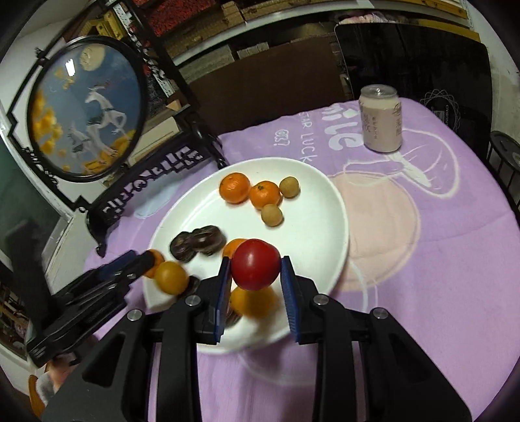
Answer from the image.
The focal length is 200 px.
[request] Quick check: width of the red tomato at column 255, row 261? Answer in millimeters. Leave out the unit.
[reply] 29
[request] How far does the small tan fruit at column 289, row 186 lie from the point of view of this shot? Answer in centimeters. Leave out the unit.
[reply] 23.6
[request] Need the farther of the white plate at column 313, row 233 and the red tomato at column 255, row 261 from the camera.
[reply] white plate
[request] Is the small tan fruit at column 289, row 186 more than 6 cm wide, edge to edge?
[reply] no
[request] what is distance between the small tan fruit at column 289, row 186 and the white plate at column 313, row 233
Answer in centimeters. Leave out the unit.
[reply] 6.5
